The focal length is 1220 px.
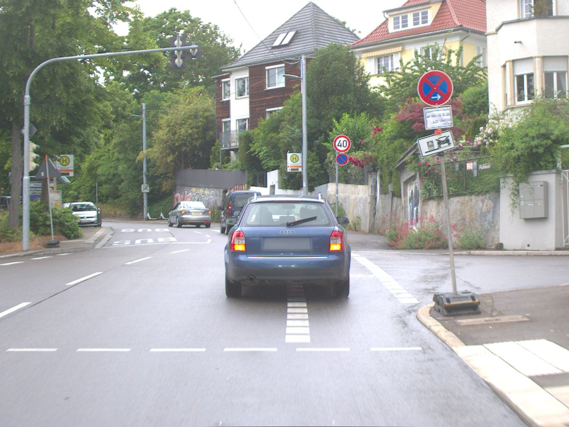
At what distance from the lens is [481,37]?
73703 millimetres

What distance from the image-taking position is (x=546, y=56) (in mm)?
47789

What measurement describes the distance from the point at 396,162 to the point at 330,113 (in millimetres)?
16721

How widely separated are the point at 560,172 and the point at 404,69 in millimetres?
40670

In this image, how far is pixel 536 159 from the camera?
3016cm

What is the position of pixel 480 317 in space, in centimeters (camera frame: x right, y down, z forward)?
(220, 116, 1361)

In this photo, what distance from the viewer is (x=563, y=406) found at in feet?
26.7

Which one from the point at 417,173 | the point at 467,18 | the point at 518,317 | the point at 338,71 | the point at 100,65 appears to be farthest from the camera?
the point at 467,18

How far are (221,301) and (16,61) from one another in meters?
23.3

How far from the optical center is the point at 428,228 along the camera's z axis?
3317 centimetres

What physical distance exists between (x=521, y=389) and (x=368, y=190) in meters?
41.7

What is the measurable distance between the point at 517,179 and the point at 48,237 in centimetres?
1569

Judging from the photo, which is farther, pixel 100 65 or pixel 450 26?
pixel 450 26

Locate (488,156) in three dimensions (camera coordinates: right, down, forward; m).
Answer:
(5.79, -1.60, 34.53)

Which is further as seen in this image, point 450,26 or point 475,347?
point 450,26

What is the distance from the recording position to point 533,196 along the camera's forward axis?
3012cm

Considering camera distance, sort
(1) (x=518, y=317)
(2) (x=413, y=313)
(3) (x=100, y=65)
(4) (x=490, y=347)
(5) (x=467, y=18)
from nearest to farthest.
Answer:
(4) (x=490, y=347)
(1) (x=518, y=317)
(2) (x=413, y=313)
(3) (x=100, y=65)
(5) (x=467, y=18)

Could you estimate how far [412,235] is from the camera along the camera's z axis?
3367cm

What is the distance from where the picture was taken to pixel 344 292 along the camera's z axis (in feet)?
55.0

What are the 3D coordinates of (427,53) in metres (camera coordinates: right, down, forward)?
(8.18, -9.09, 69.48)

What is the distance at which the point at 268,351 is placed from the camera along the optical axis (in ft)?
38.0

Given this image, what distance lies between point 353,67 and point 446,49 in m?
10.3

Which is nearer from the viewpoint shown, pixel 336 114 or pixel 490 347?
pixel 490 347
